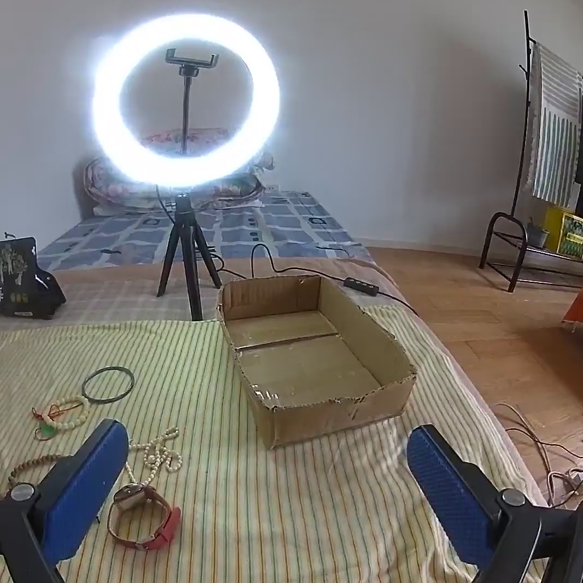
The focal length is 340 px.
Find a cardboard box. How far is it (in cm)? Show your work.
Pixel: (321, 369)
Edge pixels: (240, 372), (380, 326)
Size in pixels = √((380 - 240)² + (372 - 326)²) = 147 px
Real size ≈ 18.1 cm
Distance = focal length · real size / size in pixels = 340 · 18.1 / 147 = 41.9 cm
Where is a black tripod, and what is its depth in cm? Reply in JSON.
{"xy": [187, 231], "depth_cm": 49.9}
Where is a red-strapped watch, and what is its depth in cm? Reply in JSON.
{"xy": [129, 497], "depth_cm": 24.3}
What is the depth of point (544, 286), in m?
1.582
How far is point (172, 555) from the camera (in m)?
0.217
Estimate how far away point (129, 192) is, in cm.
116.6
